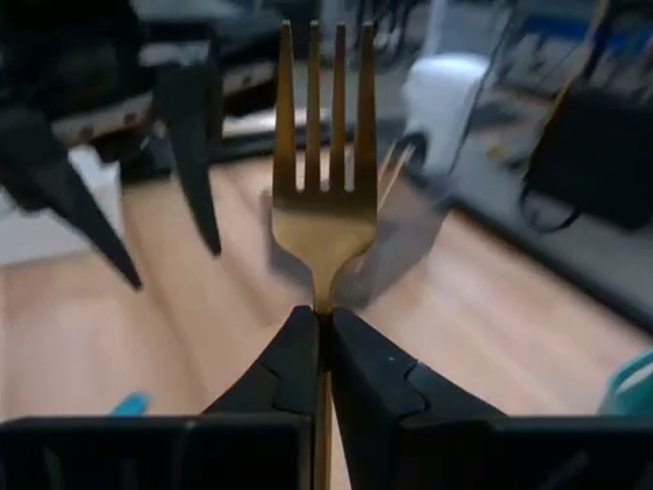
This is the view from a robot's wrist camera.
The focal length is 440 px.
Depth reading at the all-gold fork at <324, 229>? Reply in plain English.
It's roughly 102 mm from the lens.
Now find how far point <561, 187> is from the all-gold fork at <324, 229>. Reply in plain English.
Approximately 2452 mm.
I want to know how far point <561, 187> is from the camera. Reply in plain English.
About 2254 mm.
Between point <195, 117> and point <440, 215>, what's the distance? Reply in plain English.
Best guess: 351 mm.
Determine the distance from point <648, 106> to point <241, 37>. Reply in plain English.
roughly 2339 mm
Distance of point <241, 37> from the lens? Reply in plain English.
Around 193 mm.
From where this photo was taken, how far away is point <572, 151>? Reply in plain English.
It's roughly 2194 mm from the lens.
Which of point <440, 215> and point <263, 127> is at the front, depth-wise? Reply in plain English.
Looks like point <440, 215>.
